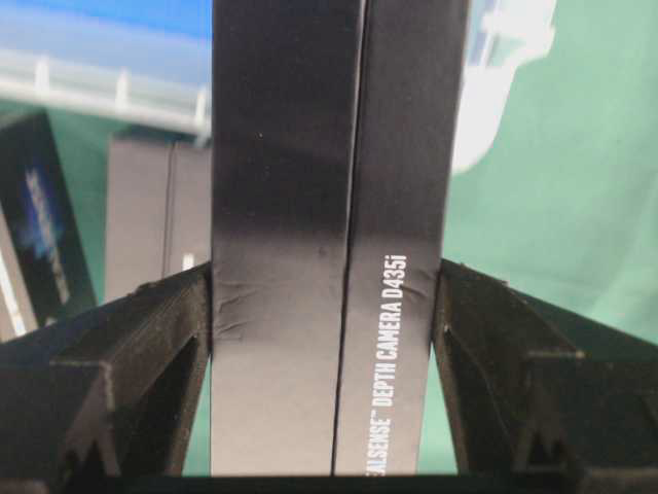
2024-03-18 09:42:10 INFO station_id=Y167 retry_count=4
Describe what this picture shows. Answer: A long black box with white lettering is seen up close between dark gripper jaws, with other dark boxes and a blue and white object behind it on a green surface.
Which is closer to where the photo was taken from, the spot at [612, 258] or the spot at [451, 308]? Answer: the spot at [451, 308]
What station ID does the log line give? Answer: Y167
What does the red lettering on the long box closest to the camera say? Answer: The lettering on that box is white, not red, and the readable part says "DEPTH CAMERA D435i".
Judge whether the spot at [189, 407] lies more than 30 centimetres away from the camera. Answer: no
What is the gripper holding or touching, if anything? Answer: A long black box, apparently between its jaws
